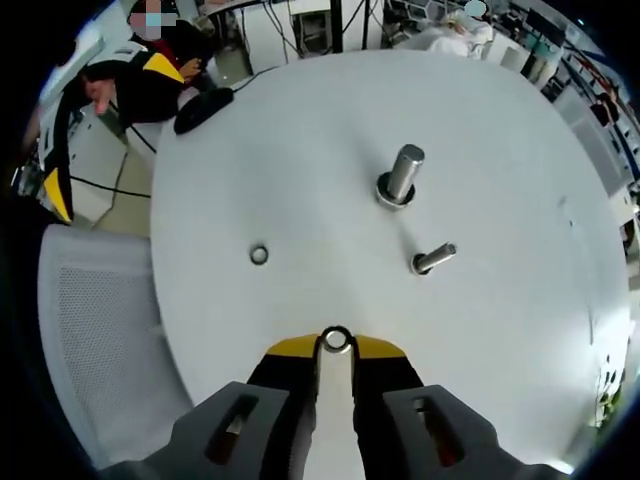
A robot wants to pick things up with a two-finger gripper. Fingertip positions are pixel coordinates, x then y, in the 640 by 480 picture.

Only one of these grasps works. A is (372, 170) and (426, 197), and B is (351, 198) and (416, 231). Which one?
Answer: A

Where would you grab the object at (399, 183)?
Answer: [[378, 168], [424, 190]]

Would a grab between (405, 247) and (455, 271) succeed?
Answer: Yes

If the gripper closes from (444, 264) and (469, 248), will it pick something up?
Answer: No

